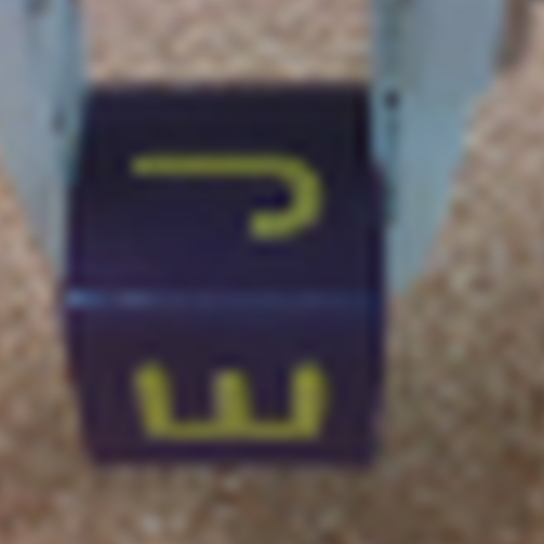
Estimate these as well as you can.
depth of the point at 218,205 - 6 inches
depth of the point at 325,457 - 7 inches
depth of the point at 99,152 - 7 inches
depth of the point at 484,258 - 10 inches
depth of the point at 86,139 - 7 inches
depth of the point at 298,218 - 6 inches
